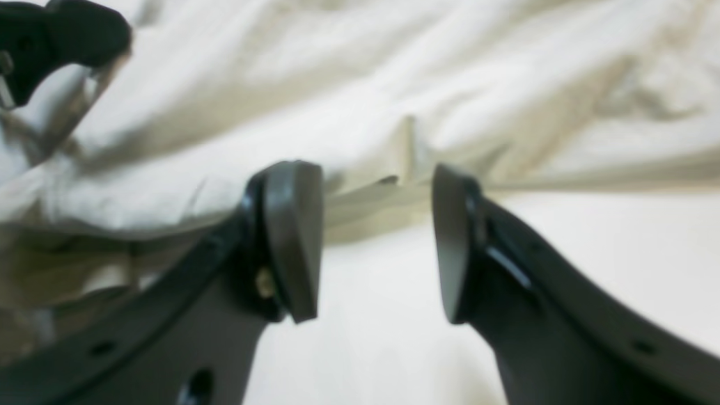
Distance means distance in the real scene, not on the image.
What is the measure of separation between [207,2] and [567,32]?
7.62 inches

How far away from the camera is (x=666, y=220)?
17.4 cm

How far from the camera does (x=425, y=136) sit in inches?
6.80

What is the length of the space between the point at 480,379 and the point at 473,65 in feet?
0.498

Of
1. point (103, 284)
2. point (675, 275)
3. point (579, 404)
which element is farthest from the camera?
point (103, 284)

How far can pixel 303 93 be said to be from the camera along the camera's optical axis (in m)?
0.204

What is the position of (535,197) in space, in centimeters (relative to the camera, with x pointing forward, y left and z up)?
(18.7, -8.8, 0.3)

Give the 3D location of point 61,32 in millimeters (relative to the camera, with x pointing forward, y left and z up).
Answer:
(222, 166, 95)

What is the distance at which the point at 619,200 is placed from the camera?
0.180 metres

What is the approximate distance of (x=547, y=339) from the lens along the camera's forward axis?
64mm

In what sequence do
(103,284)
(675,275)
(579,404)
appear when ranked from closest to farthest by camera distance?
(579,404) → (675,275) → (103,284)

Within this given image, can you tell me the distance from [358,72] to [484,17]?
0.216ft

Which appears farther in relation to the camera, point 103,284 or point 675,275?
point 103,284

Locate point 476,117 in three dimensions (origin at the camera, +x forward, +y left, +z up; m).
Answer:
(0.168, -0.052, 0.038)

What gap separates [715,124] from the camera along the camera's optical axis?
17.0 cm

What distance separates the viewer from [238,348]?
0.278 feet

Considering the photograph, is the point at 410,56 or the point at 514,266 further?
the point at 410,56

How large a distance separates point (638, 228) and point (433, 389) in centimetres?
12.6

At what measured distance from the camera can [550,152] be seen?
176mm

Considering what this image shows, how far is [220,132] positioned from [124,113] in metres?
0.052

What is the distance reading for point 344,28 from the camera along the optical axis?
0.199m

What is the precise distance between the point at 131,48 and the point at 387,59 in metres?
0.169

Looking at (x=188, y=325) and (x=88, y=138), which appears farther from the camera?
(x=88, y=138)
